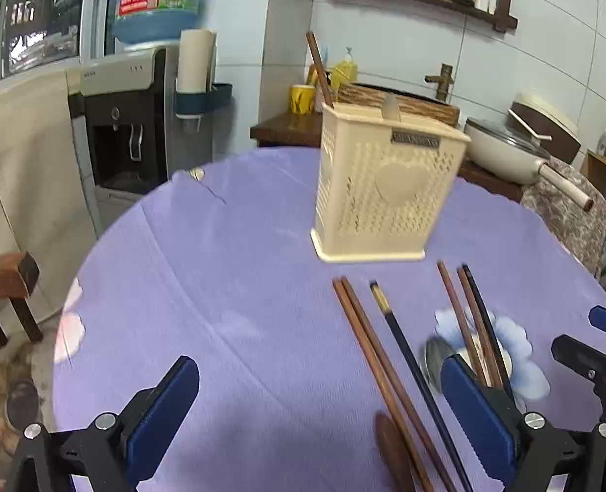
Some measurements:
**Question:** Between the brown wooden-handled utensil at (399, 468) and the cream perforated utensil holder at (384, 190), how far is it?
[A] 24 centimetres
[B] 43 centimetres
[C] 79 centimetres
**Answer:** A

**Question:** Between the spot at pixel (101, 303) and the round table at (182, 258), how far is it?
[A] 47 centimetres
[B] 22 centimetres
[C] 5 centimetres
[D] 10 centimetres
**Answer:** D

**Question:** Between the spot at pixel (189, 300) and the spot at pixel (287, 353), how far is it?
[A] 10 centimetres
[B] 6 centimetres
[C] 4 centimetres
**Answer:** A

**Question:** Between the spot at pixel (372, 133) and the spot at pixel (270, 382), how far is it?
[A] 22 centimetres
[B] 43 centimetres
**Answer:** A

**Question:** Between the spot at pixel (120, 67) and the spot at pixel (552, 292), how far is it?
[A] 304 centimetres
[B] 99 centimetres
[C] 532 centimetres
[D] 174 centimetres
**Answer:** B

